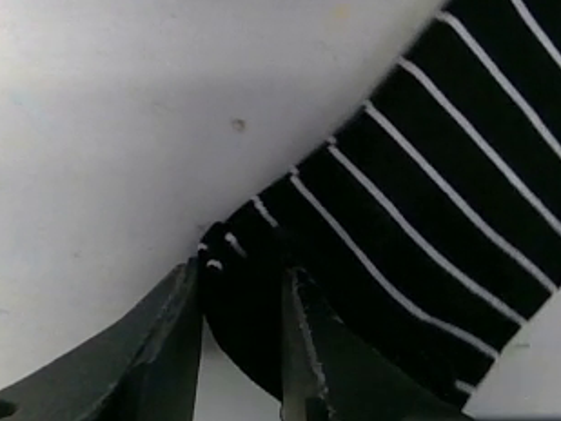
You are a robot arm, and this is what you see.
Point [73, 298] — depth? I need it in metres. 0.146 m
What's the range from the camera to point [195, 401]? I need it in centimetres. 16.0 cm
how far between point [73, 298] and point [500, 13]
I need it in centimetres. 10.6 cm
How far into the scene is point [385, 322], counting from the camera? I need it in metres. 0.168 m
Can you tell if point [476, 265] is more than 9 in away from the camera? no
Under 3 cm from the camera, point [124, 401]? no
